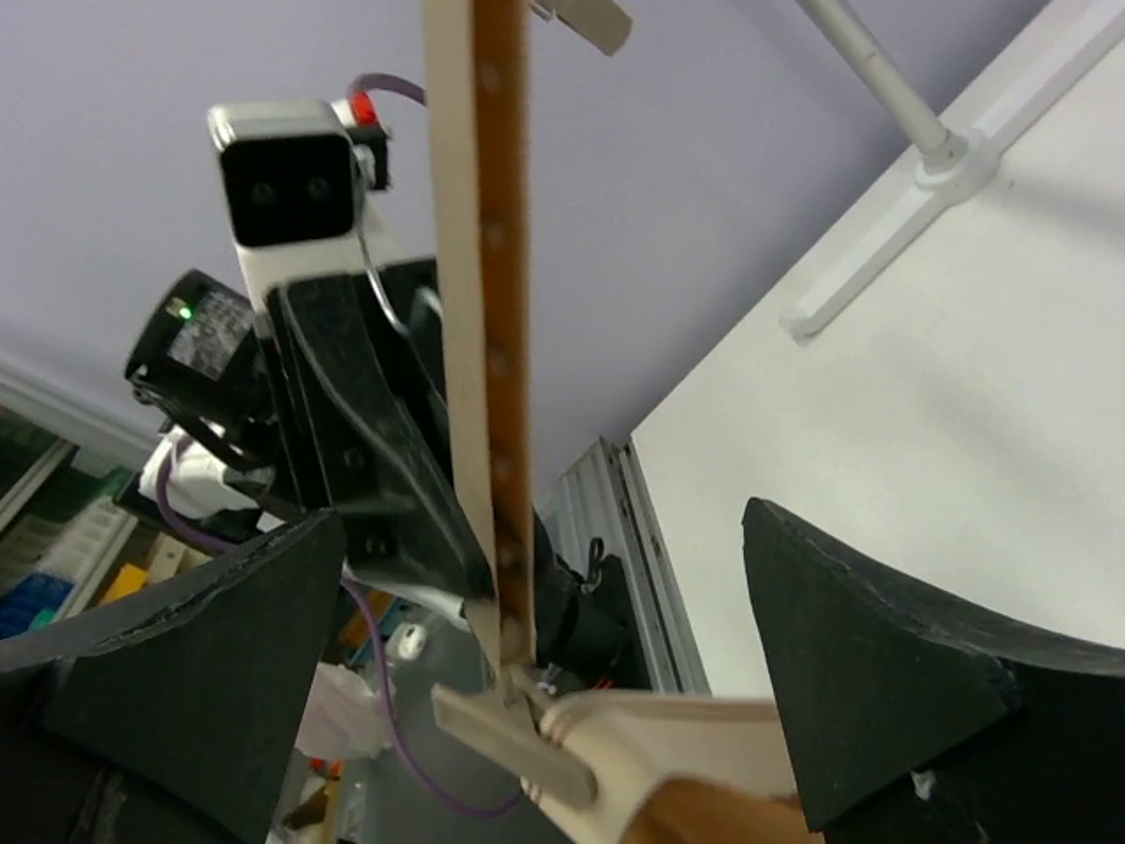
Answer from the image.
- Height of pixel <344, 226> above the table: 38.4 centimeters
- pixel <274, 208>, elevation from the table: 40.6 centimeters
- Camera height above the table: 39.0 centimeters
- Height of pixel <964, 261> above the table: 0.0 centimeters
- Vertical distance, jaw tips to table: 32.4 centimeters
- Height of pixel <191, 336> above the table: 41.0 centimeters
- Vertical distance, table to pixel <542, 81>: 30.2 centimeters
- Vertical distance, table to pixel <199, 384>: 39.8 centimeters
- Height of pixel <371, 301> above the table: 36.5 centimeters
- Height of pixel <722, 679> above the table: 0.0 centimeters
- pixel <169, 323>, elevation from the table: 42.0 centimeters
